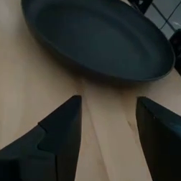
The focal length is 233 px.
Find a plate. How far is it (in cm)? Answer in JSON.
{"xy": [96, 30], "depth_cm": 40.2}
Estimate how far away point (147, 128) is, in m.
0.09
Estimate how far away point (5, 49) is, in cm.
28.6
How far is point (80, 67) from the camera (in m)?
0.28
